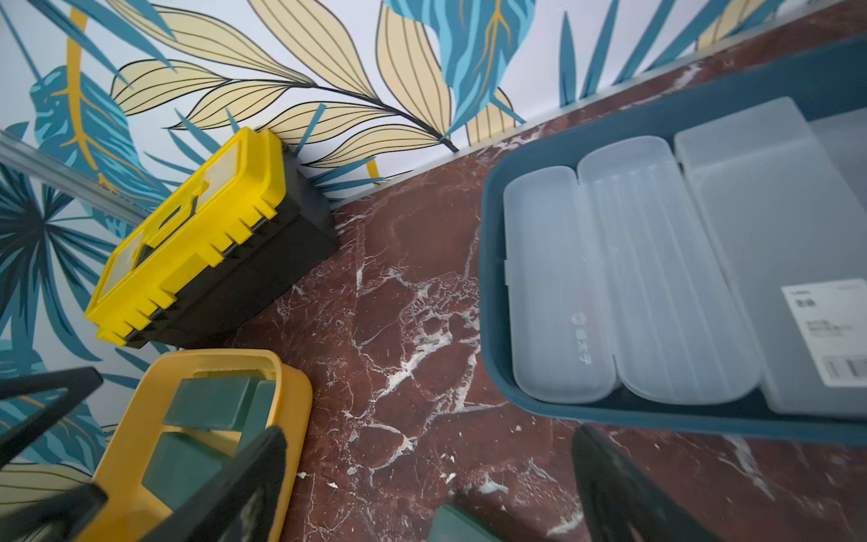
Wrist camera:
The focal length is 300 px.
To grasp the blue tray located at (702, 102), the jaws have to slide right.
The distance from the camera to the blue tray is 26.0 centimeters.
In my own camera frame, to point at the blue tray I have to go up.
